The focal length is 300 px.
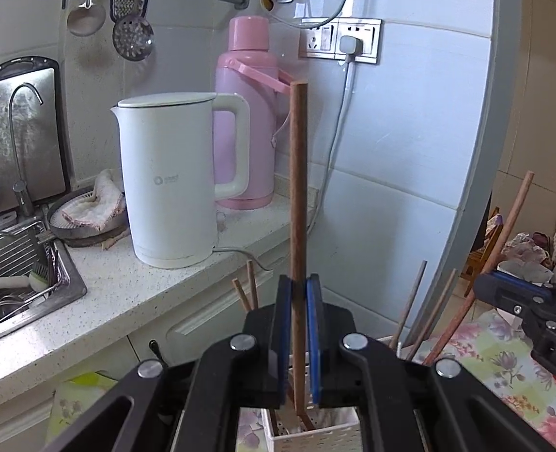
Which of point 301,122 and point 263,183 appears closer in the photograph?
point 301,122

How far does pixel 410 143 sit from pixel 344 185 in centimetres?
17.0

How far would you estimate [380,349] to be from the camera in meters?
0.076

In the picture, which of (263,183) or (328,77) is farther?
(263,183)

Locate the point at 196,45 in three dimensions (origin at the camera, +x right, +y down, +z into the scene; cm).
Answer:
(-22.2, -46.9, 66.1)

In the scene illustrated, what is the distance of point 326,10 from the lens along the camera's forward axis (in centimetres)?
47.0

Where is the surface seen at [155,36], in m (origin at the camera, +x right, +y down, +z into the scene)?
(-0.304, -0.449, 0.569)

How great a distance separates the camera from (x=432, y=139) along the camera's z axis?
17.59 inches

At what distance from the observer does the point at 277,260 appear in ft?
2.183

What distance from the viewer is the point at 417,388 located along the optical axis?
65 mm

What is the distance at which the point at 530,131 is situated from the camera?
146.8 cm

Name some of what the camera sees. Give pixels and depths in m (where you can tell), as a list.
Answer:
- white kettle (169, 182): 0.386 m
- white perforated utensil basket (314, 440): 0.210 m
- brown wooden chopstick (299, 193)
- counter (131, 294): 0.387 m

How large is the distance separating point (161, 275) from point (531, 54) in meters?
2.421

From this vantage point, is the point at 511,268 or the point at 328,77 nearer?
the point at 328,77

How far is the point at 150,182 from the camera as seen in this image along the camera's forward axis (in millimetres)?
380

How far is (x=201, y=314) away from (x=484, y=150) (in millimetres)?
696

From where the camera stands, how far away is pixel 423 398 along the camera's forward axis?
0.062 meters

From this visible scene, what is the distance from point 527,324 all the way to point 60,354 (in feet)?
1.519
